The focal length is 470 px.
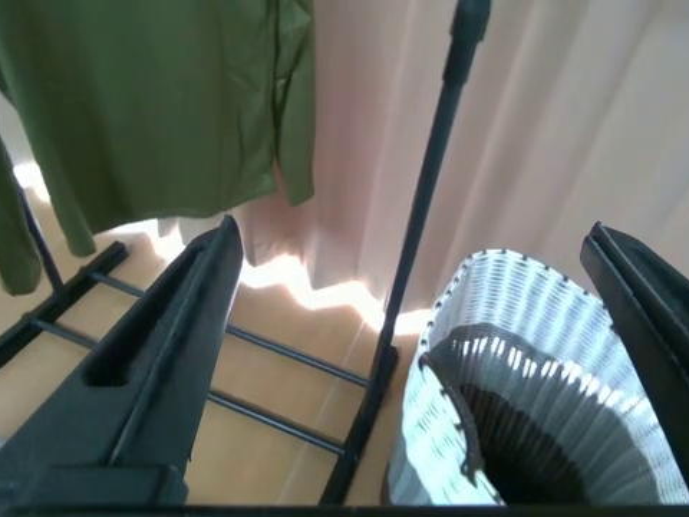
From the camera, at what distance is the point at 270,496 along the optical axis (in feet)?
2.784

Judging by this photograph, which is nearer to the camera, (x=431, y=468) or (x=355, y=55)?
(x=431, y=468)

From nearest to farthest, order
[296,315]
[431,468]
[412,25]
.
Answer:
[431,468] → [412,25] → [296,315]

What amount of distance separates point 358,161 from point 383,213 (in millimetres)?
149

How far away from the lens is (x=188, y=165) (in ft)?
2.427

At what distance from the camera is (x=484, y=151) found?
3.012 feet

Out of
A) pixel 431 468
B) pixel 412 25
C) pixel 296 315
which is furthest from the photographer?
pixel 296 315

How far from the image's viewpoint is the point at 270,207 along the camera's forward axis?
113.5 cm

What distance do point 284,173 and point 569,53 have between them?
52.2 centimetres

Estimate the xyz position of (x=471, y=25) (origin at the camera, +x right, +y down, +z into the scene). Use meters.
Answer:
(0.120, -0.219, 0.428)

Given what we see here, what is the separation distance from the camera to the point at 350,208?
1.104 metres

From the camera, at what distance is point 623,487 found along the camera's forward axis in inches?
25.10

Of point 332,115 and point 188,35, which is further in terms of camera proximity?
point 332,115

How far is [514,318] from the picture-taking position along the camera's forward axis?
0.751 m

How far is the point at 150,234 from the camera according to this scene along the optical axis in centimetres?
122.9

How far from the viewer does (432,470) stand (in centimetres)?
52.3

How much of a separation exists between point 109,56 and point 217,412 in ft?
2.136

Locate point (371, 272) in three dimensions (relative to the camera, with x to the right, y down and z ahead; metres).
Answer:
(0.068, 0.034, 1.157)

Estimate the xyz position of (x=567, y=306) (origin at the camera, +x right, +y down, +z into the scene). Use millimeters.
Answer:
(343, 74, 691)

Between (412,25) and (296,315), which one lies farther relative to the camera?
(296,315)

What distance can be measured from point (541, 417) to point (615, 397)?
150 mm

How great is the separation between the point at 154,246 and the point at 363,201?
543 mm

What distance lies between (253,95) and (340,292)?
0.553 m
